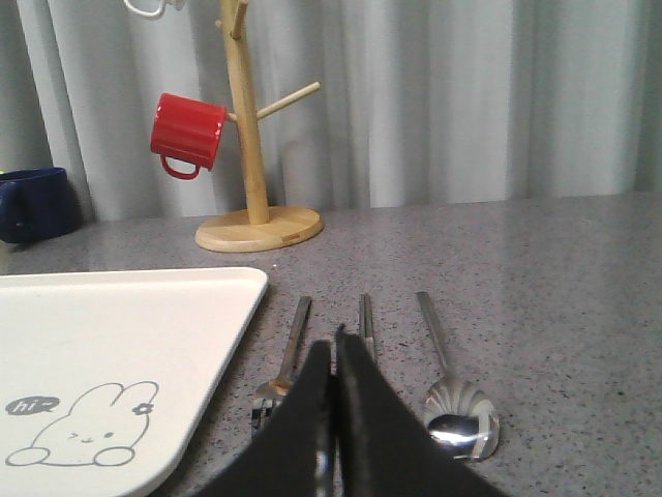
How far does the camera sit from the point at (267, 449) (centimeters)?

Its depth is about 7.2 cm.

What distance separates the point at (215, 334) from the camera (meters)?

Maybe 0.369 m.

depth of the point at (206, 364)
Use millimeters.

332 mm from the camera.

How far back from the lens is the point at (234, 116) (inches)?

The depth is 22.2 in.

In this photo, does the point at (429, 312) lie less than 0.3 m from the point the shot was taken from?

no

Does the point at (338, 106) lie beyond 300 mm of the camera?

yes

